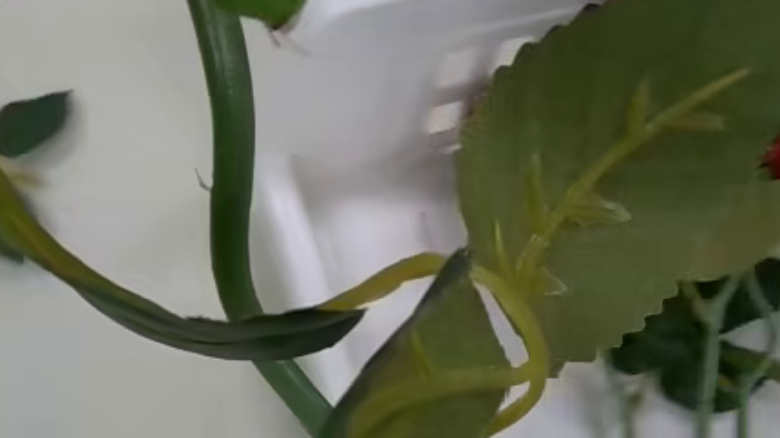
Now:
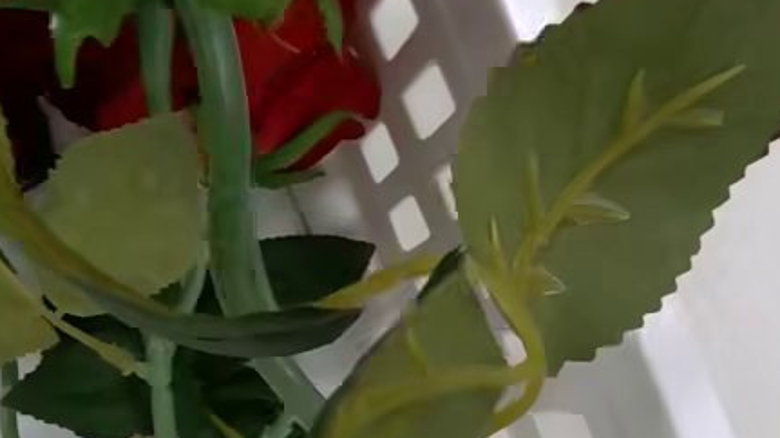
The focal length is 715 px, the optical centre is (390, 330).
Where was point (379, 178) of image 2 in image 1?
out of view
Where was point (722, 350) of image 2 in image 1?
out of view
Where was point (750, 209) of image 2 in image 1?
out of view
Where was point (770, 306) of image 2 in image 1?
out of view
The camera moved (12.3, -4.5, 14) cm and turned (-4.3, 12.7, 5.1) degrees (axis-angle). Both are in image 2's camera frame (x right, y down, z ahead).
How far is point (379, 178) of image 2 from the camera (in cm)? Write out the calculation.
In image 1: out of view, so can't triangulate
Estimated depth: about 23.5 cm
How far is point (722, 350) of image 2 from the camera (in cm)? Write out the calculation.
In image 1: out of view, so can't triangulate
Estimated depth: about 29.9 cm
